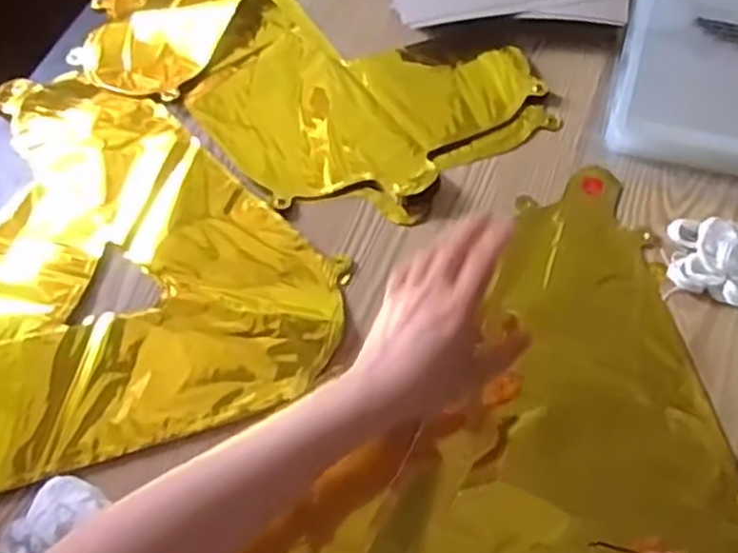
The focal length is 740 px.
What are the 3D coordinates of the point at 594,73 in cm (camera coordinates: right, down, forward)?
(19.3, -17.3, 61.9)

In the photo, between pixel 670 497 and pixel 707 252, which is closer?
pixel 670 497

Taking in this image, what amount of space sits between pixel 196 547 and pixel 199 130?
0.364m

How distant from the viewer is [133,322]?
0.553 metres

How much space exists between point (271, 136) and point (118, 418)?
0.830 feet

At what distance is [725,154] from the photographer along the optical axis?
0.558 meters

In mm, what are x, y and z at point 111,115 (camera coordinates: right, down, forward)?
(-219, -138, 657)

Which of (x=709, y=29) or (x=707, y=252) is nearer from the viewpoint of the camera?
(x=707, y=252)

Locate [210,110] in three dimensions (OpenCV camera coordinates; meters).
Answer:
(-0.135, -0.143, 0.652)

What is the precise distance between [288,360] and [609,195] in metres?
0.273

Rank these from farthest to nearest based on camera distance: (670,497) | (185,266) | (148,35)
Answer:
1. (148,35)
2. (185,266)
3. (670,497)

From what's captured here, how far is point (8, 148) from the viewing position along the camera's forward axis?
26.80 inches

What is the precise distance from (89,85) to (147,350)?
0.282 metres

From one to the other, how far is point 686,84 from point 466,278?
28.4cm

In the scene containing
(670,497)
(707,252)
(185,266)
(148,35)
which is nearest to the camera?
(670,497)

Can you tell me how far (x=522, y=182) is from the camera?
57.2 centimetres

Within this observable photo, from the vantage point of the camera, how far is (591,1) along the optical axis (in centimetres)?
63.5

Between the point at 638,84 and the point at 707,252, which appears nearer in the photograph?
the point at 707,252

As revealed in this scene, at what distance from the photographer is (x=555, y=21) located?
2.117ft

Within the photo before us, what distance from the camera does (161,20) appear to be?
0.688 meters

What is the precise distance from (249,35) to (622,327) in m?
0.430

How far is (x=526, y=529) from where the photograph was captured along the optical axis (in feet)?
1.478

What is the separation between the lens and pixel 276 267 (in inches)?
22.20
